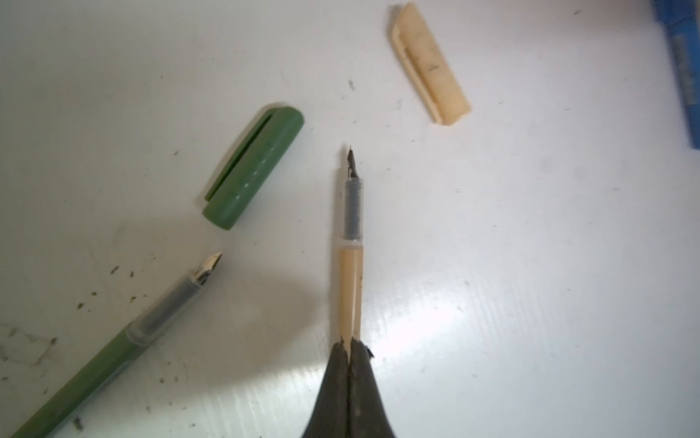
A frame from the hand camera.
the green cap @ [254, 166] observed depth: 0.10 meters
pixel [540, 419] depth estimate: 0.14 meters
the tan cap @ [431, 64] distance to camera: 0.12 meters
pixel [558, 200] z distance from camera: 0.15 meters
pixel [556, 290] range from camera: 0.15 meters
measured distance the green cap @ [254, 166] to the tan cap @ [431, 64]: 0.10 meters
